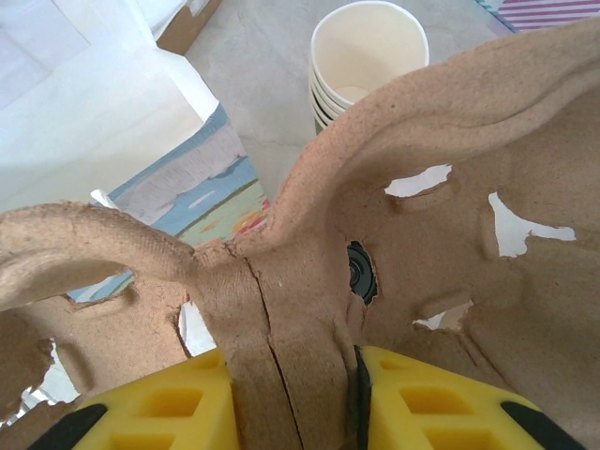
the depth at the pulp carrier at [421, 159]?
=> Looks like 8.9 centimeters.
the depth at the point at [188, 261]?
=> Looks like 7.0 centimeters.
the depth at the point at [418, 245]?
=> Looks like 11.3 centimeters.
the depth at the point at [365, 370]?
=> Looks like 7.5 centimeters.
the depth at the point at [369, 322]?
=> Looks like 11.5 centimeters.
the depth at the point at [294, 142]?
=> Looks like 44.2 centimeters.
